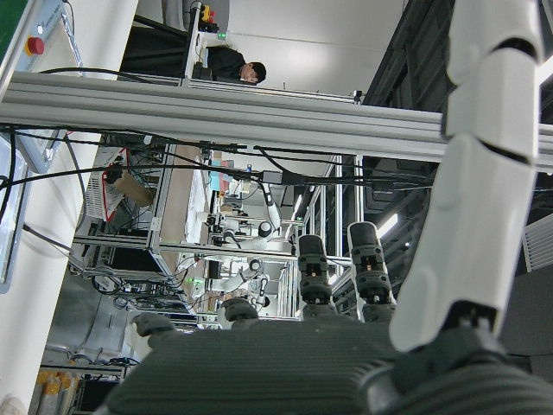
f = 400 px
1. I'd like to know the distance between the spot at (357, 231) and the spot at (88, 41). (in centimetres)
Approximately 113.1 cm.
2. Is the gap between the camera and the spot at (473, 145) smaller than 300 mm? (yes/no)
yes
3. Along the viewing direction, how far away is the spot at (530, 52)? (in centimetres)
15.0 cm from the camera.
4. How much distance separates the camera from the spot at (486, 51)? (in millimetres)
Approximately 154 mm.
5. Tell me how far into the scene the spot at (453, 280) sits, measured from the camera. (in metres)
About 0.100 m from the camera.
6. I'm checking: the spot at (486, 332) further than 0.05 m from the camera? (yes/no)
yes
